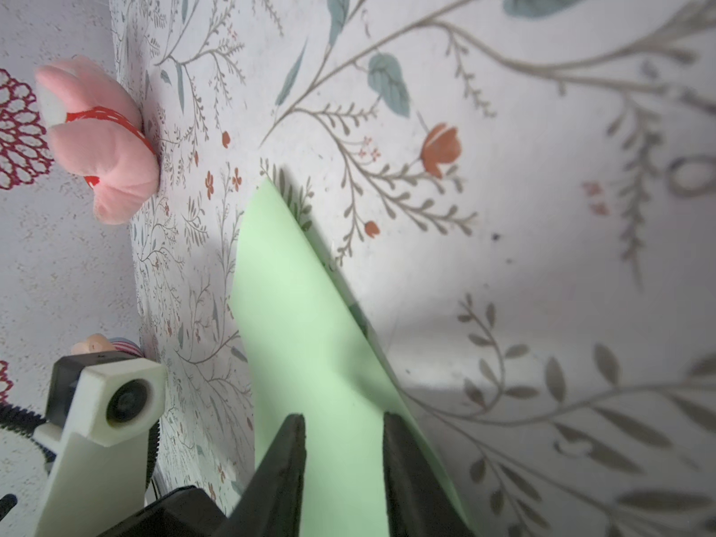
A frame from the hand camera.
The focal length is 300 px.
1. Within 3 cm, is the end effector aimed at the paper @ <318, 375>?
yes
2. How much left-right adjustment before the fingers are lined up with the pink plush toy @ <101, 148>?
left by 20.3 cm
3. How much further along its pointing direction must the tool tip go to reach the level of the paper @ <318, 375>?
2.9 cm
4. how far do I still have to push forward to be even with the pink plush toy @ <101, 148>
20.7 cm
